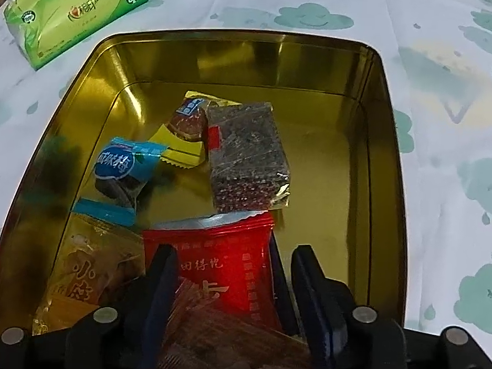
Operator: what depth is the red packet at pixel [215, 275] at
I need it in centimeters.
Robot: 12.6 cm.
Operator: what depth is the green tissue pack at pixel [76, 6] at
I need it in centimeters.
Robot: 24.1 cm.
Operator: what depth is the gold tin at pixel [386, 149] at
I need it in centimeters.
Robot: 14.2 cm.
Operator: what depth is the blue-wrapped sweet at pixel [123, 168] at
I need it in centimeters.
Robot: 16.4 cm.
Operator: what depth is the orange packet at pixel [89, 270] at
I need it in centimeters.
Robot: 14.1 cm.
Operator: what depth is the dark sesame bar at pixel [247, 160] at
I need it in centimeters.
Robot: 14.4 cm.
